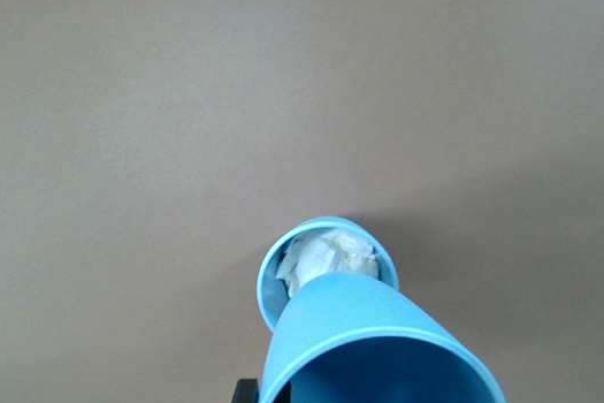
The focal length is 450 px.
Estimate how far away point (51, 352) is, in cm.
38.5
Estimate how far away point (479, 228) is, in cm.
33.7
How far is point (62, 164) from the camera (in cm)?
35.4
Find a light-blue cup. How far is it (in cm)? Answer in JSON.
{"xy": [377, 373], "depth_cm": 22.7}
